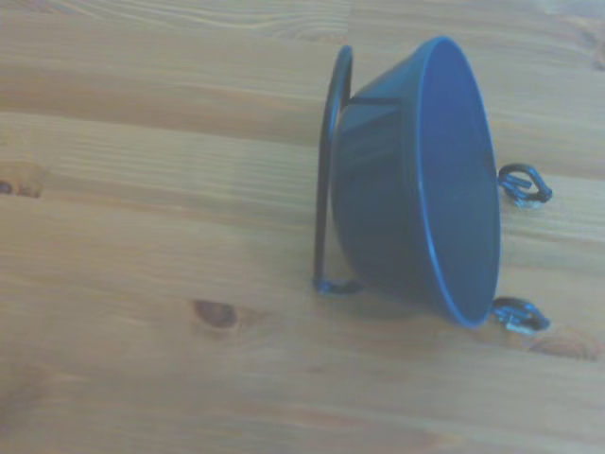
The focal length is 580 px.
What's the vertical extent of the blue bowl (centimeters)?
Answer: It stands 12.8 cm high.
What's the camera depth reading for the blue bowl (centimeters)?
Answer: About 21.7 cm.
